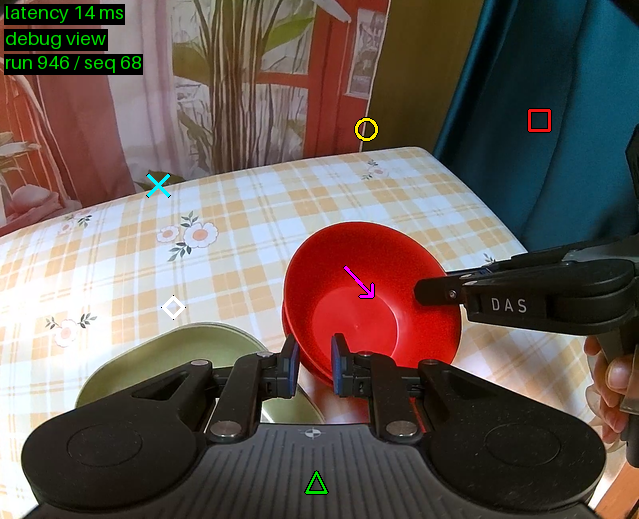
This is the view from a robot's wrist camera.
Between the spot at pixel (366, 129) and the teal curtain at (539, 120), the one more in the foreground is the teal curtain at (539, 120).
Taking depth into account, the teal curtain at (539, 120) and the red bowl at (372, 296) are 13.3 inches apart.
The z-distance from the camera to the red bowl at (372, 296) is 8.5 inches.
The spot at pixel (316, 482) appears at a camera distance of 1.7 inches.
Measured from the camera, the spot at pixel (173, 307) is 8.9 inches away.
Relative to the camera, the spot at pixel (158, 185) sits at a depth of 16.1 inches.
